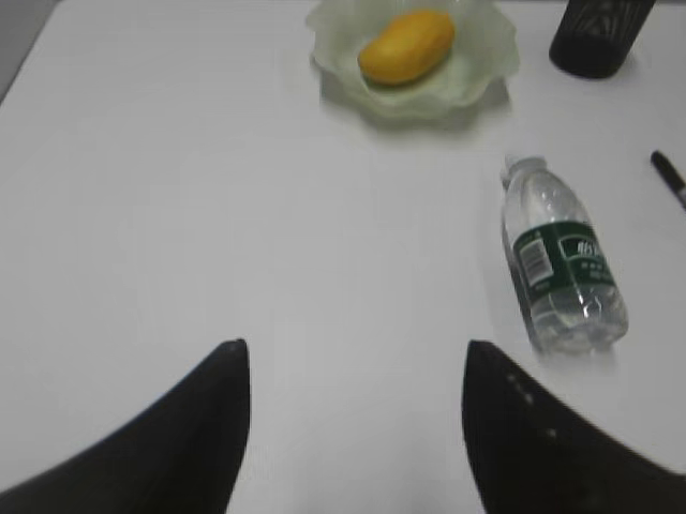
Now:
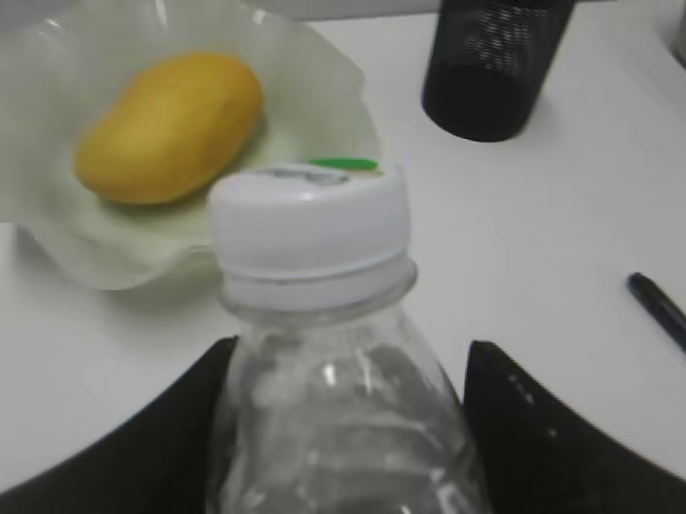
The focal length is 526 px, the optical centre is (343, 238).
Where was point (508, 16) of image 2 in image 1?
[609, 7]
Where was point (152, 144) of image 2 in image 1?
[401, 49]
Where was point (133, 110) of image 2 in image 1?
[392, 32]
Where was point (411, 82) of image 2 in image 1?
[544, 44]
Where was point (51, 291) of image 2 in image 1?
[340, 116]
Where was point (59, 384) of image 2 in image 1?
[346, 152]
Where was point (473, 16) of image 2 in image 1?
[589, 2]
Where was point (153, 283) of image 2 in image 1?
[387, 121]
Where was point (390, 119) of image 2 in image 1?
[526, 63]
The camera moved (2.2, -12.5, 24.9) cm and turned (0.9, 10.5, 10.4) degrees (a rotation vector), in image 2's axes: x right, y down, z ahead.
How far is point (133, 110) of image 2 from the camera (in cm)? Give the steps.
Match in image 1: (392, 32)
Lens distortion: small
With the camera's turn undone = (392, 32) rotated by (-0.9, -10.5, -10.4) degrees = (259, 44)
Disparity in x = 259 - 133 = 126 px
Pixels from centre = 259 - 343 = -84 px
Depth = (focal length * move right - pixels from centre * move ahead) / disparity = (526 * 2.2 - (-84) * 24.9) / 126 = (1157.2 - (-2091.6)) / 126 = 3248.8 / 126 = 25.8 cm
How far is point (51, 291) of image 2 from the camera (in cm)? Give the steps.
Match in image 1: (340, 116)
Lens distortion: small
With the camera's turn undone = (340, 116) rotated by (-0.9, -10.5, -10.4) degrees = (221, 134)
Disparity in x = 221 - 51 = 170 px
Pixels from centre = 221 - 343 = -122 px
Depth = (focal length * move right - pixels from centre * move ahead) / disparity = (526 * 2.2 - (-122) * 24.9) / 170 = (1157.2 - (-3037.8)) / 170 = 4195 / 170 = 24.7 cm
